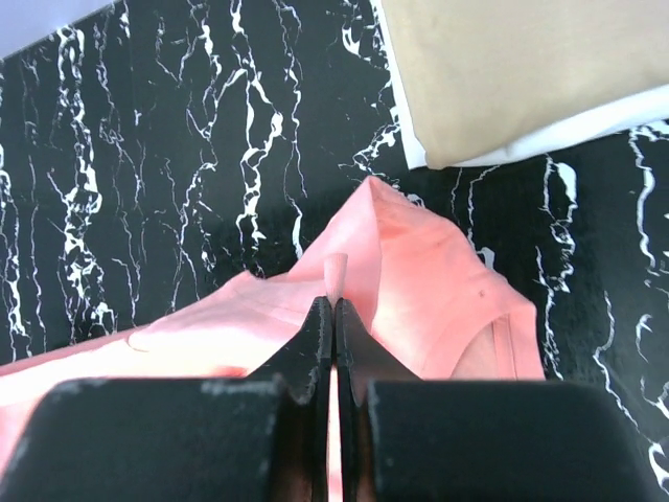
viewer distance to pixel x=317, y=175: 33.0 centimetres
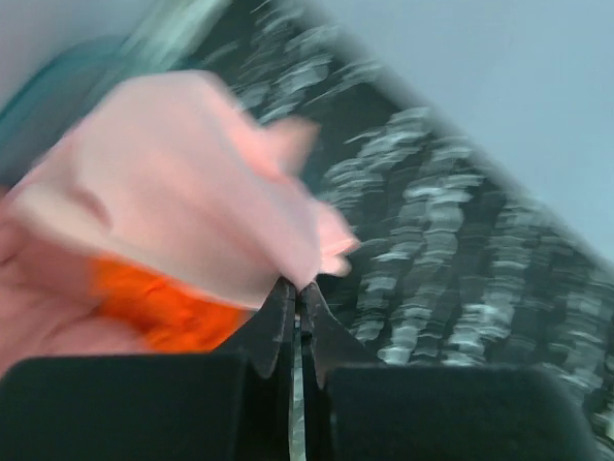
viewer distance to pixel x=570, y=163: 50.7 centimetres
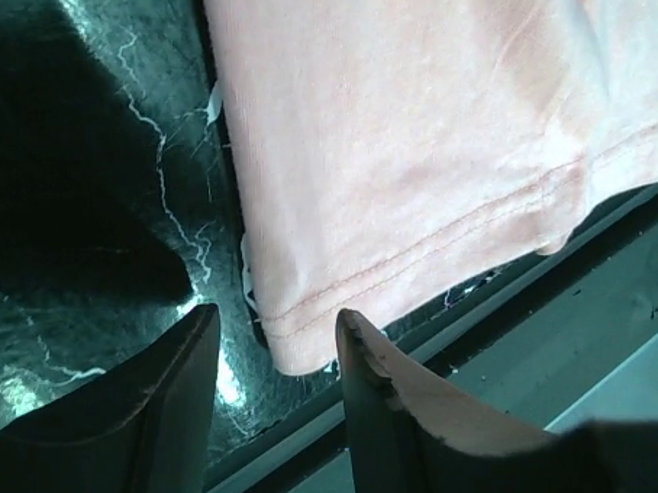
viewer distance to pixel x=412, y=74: 15.5 centimetres
